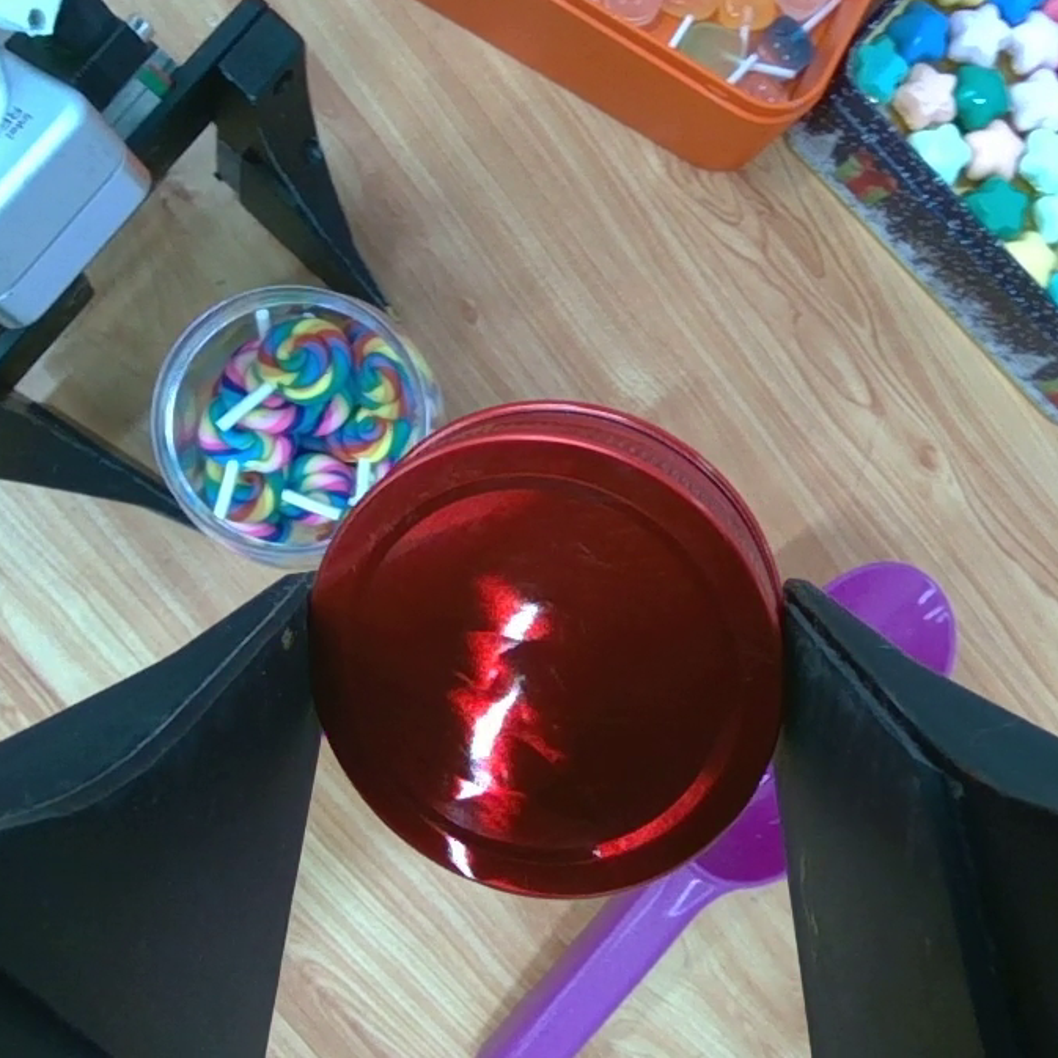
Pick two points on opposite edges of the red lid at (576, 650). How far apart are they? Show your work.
True span ~ 6.0 cm
Endpoints: (312, 650), (782, 650)
Span in the image = 782 - 312 = 470 px
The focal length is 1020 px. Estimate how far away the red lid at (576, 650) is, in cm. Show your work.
Depth = focal length * true span / span in the image = 1020 * 6.0 / 470 = 13.0 cm
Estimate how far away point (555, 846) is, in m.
0.129
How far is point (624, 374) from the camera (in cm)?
37.0
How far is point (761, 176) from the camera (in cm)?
37.8
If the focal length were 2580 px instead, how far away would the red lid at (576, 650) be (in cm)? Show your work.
Depth = focal length * true span / span in the image = 2580 * 6.0 / 470 = 32.9 cm
